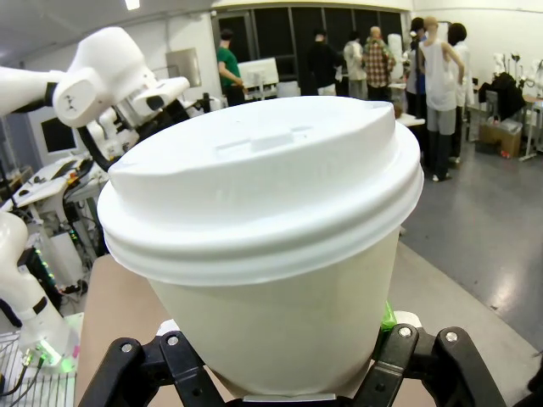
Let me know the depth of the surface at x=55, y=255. About 1.980 metres
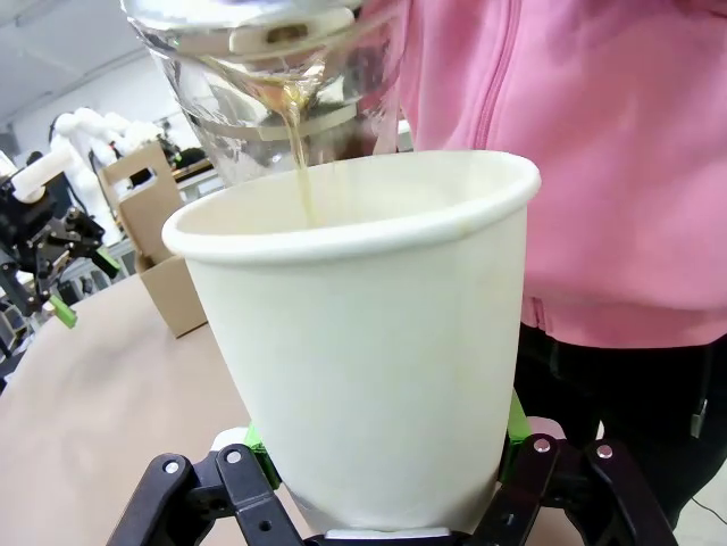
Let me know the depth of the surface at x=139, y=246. About 0.491 metres
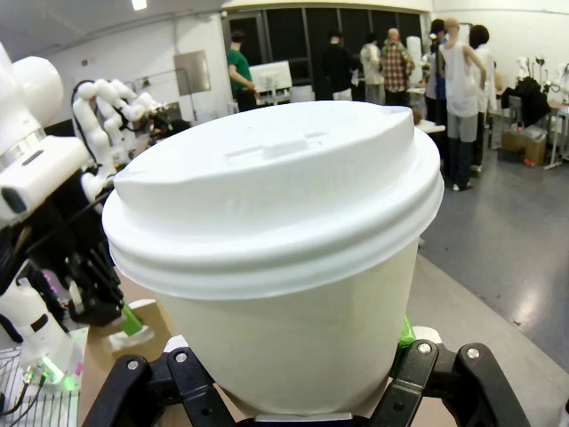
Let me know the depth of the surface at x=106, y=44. About 4.536 metres
